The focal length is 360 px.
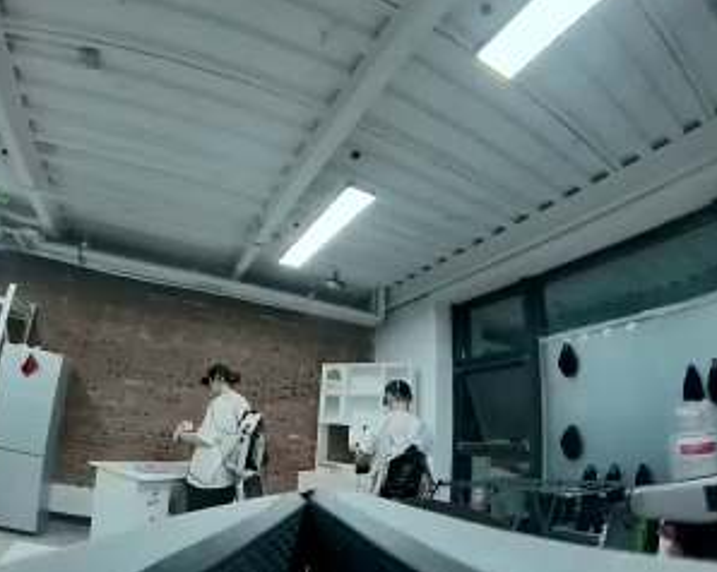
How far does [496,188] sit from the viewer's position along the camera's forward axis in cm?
263.3

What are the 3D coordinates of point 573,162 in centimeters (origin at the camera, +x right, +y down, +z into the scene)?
(148.2, -85.3, 230.5)

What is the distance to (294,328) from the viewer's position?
418.0 centimetres

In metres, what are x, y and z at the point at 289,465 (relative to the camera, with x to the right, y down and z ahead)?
(-0.720, 1.966, 3.634)

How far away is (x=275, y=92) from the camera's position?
1.848 meters

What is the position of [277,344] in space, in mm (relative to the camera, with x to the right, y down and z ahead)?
(-912, 670, 4003)

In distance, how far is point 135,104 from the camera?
6.021ft

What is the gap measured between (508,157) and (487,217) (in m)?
0.730

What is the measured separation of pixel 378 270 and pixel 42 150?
10.950 feet

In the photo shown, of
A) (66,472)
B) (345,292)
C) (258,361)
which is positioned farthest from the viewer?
(345,292)

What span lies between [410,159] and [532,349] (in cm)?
194.7

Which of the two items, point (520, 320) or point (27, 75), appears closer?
point (27, 75)

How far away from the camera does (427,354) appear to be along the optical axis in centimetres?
373.2

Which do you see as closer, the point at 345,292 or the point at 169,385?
the point at 169,385

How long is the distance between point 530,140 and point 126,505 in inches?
139.28

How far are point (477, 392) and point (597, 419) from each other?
1243 millimetres

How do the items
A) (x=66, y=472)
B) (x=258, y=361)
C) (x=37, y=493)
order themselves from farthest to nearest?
(x=258, y=361)
(x=66, y=472)
(x=37, y=493)

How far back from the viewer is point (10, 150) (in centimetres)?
173.7

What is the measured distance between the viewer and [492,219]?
301.3cm

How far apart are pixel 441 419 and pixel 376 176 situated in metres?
2.354

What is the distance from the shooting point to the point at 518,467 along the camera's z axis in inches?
115.59

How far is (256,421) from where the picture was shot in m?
2.489

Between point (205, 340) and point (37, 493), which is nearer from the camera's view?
point (37, 493)
